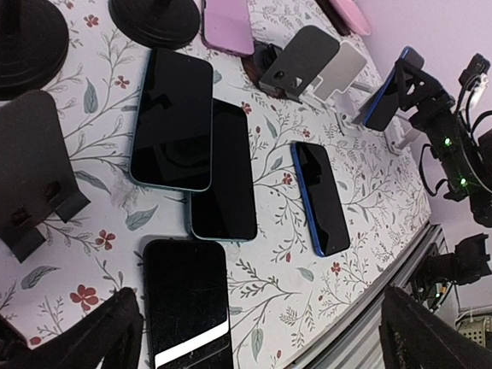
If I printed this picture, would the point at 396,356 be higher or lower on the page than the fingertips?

Lower

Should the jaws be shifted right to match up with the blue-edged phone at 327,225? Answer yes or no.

Yes

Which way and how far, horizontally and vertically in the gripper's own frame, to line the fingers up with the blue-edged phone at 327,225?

Right by 8.3 cm, down by 13.5 cm

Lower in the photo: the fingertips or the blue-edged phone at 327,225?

The fingertips

